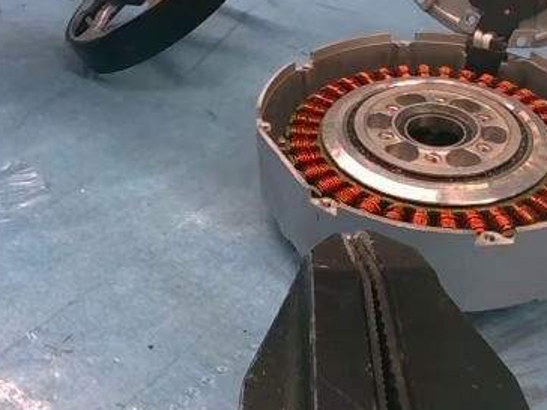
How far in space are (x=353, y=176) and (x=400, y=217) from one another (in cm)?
1.8

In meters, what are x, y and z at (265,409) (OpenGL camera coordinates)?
(-0.001, -0.022, -0.064)

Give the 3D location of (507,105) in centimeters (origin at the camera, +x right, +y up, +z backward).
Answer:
(6.7, 2.9, -16.9)

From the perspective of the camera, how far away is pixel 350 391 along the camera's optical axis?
0.07 m

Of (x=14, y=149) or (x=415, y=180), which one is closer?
(x=415, y=180)

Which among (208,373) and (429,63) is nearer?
(208,373)

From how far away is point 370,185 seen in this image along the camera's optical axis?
0.15 metres

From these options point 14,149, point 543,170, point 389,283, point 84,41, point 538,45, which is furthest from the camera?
point 84,41

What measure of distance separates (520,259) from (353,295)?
0.07 metres

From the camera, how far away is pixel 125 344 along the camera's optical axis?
14.5 cm

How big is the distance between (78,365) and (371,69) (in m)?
0.12

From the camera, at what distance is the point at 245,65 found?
25.0cm

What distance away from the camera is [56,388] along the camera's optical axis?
0.14 meters

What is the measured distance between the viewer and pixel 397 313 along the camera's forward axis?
7.4 cm

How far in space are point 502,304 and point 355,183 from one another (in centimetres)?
4.5

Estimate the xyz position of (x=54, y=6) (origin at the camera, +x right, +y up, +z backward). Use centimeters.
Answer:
(-11.2, 10.2, -30.3)

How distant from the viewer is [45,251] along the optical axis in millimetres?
170

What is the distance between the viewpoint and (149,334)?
14.7 cm

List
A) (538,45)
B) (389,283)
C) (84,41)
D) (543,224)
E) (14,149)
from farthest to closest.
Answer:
1. (84,41)
2. (14,149)
3. (538,45)
4. (543,224)
5. (389,283)

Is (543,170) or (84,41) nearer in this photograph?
(543,170)

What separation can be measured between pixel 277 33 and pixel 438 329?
0.22 m

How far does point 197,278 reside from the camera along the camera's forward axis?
0.527 ft

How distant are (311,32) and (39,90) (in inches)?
4.79
